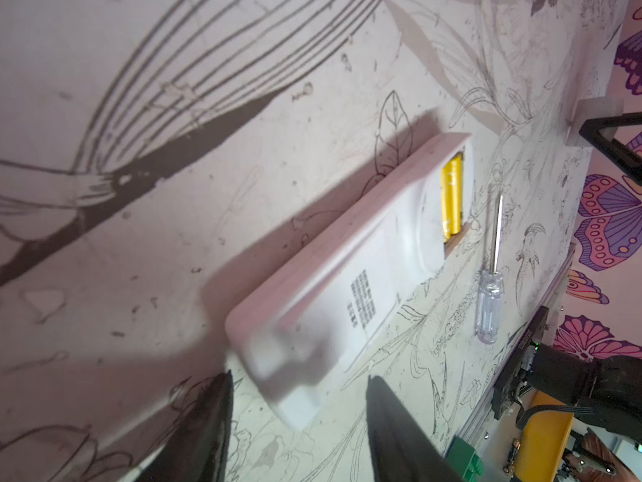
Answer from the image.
<question>What's the distance from the claw tips to the screwdriver located at (491, 279) in mm? Return JSON.</question>
<answer>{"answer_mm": 222}</answer>
